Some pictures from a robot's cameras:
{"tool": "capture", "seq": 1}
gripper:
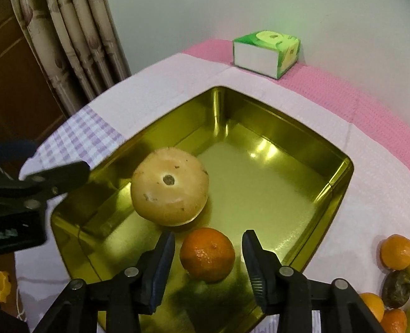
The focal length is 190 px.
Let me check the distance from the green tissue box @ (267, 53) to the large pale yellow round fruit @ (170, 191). 291 mm.
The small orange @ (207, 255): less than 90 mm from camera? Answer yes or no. No.
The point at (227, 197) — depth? 182 mm.
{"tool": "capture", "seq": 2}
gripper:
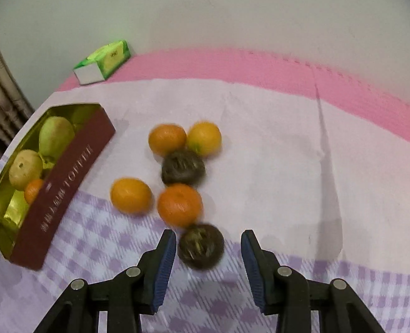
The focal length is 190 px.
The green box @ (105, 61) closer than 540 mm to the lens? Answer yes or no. Yes.
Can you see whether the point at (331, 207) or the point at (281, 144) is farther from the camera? The point at (281, 144).
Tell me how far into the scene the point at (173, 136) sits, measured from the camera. 194 mm.
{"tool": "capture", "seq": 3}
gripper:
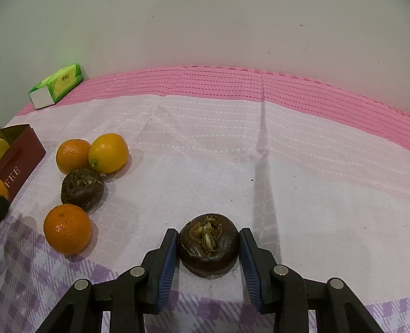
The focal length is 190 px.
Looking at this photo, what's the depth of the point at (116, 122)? 233 mm.
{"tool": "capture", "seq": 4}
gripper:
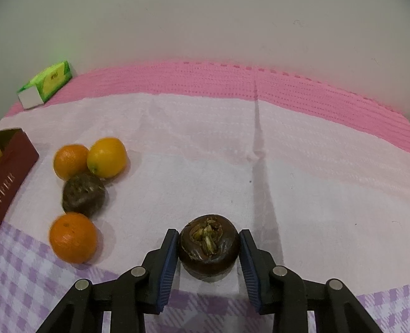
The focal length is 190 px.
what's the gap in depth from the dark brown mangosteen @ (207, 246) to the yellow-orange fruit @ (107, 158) 51 mm.
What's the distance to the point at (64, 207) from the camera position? 124 mm.
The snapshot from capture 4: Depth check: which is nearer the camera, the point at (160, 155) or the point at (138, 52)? The point at (160, 155).
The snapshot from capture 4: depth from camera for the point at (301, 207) 146 mm.
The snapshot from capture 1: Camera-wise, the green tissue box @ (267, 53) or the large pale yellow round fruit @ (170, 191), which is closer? The large pale yellow round fruit.
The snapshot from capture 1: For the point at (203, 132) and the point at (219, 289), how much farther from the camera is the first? 102 mm.
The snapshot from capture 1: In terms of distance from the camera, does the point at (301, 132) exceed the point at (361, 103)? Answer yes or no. No.
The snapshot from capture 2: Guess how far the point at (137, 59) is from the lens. 433 mm.
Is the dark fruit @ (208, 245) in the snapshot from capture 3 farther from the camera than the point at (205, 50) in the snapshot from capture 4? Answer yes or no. No.
